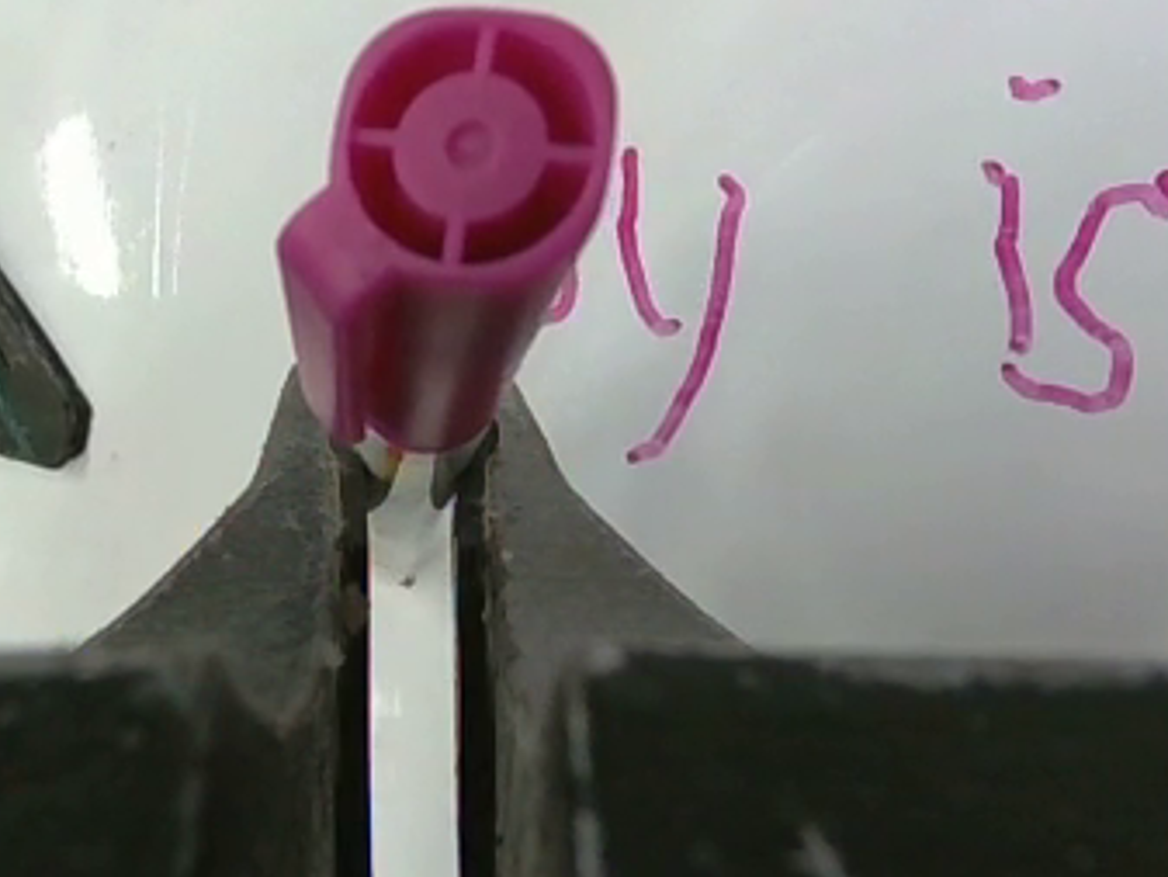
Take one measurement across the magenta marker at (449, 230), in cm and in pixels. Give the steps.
True size ≈ 1.2 cm
Opposite edges: (331, 180), (564, 279)
Apparent size = √((564 − 331)² + (279 − 180)²) = 253 px
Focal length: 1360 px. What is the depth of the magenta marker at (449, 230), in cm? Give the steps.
Depth = focal length × true size / apparent size = 1360 × 1.2 / 253 = 6.5 cm
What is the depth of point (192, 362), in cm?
22.3
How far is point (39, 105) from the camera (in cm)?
22.9
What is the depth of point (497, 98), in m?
0.060
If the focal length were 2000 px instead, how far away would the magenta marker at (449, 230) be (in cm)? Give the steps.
Depth = focal length × true size / apparent size = 2000 × 1.2 / 253 = 9.5 cm
